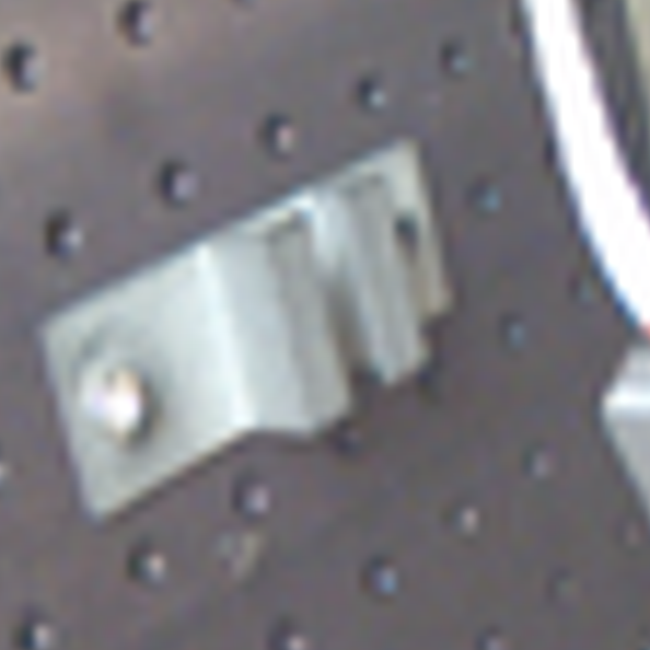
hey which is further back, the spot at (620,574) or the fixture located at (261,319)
the spot at (620,574)
